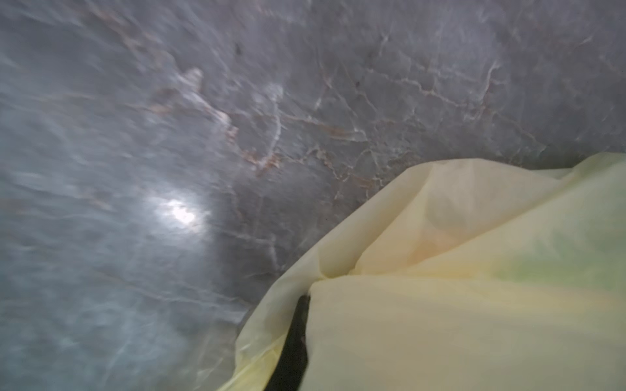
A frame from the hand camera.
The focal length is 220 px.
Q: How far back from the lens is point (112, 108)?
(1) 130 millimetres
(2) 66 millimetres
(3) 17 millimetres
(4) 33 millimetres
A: (2)
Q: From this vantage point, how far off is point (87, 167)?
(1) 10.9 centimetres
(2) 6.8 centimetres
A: (2)
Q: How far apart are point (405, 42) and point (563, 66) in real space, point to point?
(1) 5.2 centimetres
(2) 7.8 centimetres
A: (2)
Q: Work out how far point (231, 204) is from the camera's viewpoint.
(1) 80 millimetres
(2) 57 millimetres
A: (1)
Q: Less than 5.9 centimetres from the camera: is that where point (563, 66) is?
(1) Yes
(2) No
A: (2)
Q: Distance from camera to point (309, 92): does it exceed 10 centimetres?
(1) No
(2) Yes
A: (1)
